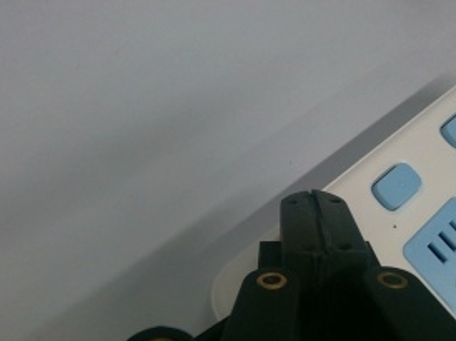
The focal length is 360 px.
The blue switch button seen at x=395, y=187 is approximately 12 millimeters in width.
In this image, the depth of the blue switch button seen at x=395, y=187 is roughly 126 millimeters.
